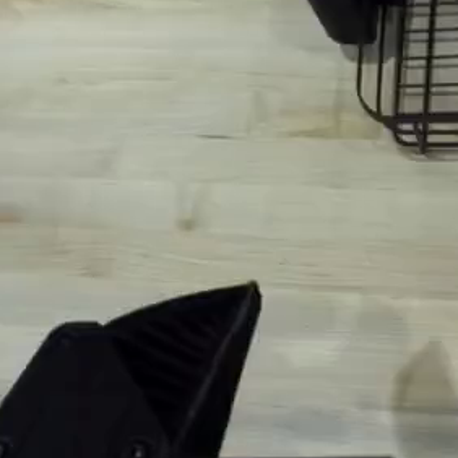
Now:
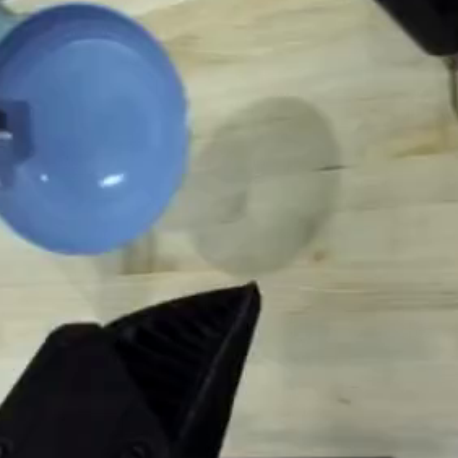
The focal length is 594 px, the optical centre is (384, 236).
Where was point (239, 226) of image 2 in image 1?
[103, 183]
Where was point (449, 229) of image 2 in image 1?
[330, 214]
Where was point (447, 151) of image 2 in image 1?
[338, 138]
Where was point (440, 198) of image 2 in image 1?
[326, 183]
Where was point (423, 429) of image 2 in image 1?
[280, 408]
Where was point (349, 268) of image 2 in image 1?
[223, 241]
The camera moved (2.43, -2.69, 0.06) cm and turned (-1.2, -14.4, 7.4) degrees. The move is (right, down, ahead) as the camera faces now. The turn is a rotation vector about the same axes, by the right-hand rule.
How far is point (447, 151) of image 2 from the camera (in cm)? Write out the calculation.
Same point in image 1: (338, 138)
Lens distortion: small
With the camera's turn undone = (338, 138) rotated by (1.2, 14.4, -7.4) degrees = (475, 121)
Shift in y = 121 - 151 = -30 px
Pixels from centre = 121 - 236 = -115 px
Depth = (focal length × move down - pixels from centre × move ahead) / shift = (594 × (-2.69) - (-115) × 0.06) / (-30) = (-1597.86 - (-6.9)) / (-30) = -1590.96 / (-30) = 53.0 cm
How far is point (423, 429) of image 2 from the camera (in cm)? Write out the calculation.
Same point in image 1: (280, 408)
Lens distortion: small
With the camera's turn undone = (280, 408) rotated by (1.2, 14.4, -7.4) degrees = (452, 396)
Shift in y = 396 - 429 = -33 px
Pixels from centre = 396 - 236 = 160 px
Depth = (focal length × move down - pixels from centre × move ahead) / shift = (594 × (-2.69) - 160 × 0.06) / (-33) = (-1597.86 - 9.6) / (-33) = -1607.46 / (-33) = 48.7 cm
